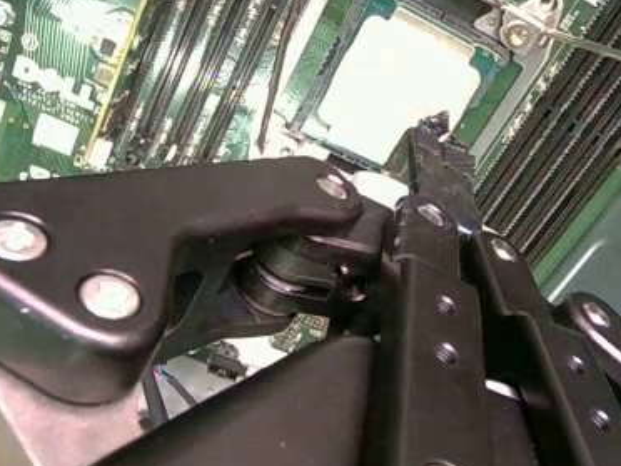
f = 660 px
distance from the surface at [201, 261] to the surface at [615, 254] is roughly 17.5 cm
distance from the surface at [436, 167] to the surface at [277, 4] is roughly 8.2 cm
distance from the surface at [488, 233] to the surface at [97, 206] is roughly 8.0 cm
The depth of the surface at [615, 254] exceeds that of the surface at [201, 261] by 12.5 cm.
